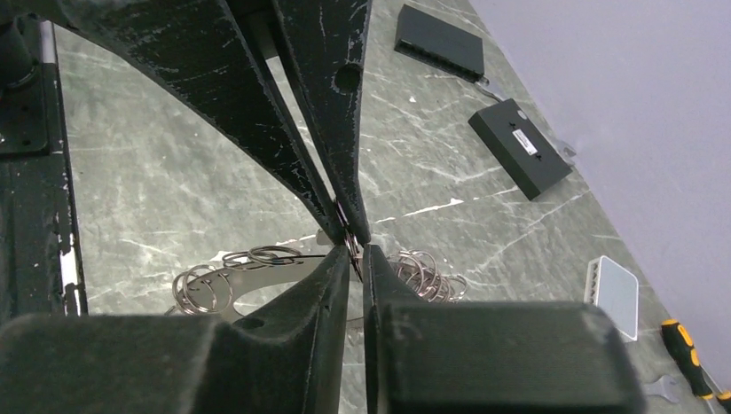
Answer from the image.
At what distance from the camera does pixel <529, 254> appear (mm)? 526
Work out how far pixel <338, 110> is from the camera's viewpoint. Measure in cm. 10.5
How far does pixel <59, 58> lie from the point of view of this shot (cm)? 42.1
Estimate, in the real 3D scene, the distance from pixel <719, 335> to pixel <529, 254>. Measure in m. 0.294
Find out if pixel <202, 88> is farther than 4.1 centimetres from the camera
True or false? true
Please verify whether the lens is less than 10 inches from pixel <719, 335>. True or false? false
